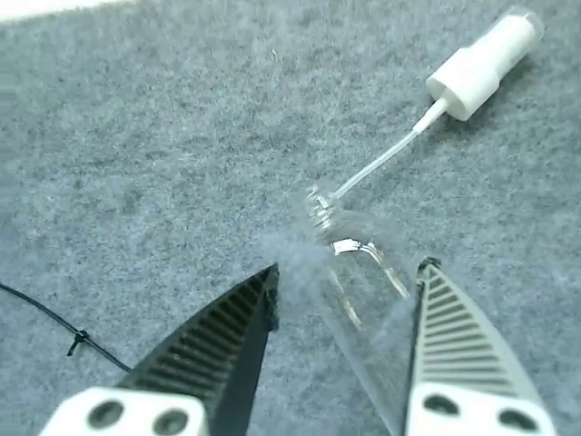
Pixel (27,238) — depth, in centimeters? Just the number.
21.5

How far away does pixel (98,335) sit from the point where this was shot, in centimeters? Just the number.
20.6

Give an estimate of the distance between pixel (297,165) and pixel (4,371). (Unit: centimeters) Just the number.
18.9

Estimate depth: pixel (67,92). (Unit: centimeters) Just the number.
21.2

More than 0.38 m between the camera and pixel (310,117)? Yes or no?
No

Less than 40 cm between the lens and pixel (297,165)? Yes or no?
Yes

